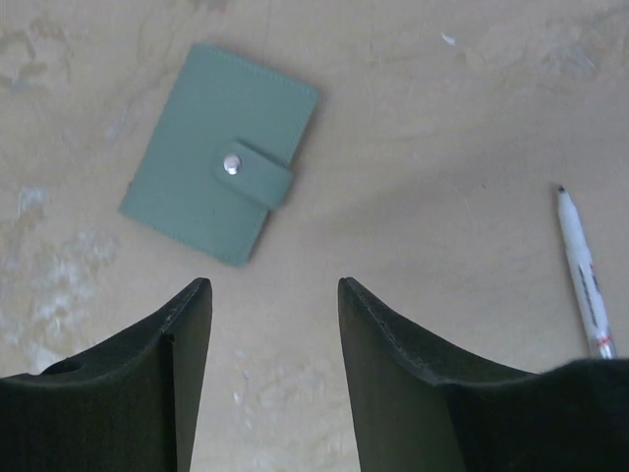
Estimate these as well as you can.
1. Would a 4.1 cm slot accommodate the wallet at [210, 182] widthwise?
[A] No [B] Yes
A
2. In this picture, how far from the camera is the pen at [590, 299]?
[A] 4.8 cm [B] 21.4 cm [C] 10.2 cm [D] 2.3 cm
B
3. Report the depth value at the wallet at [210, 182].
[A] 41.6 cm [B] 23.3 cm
B
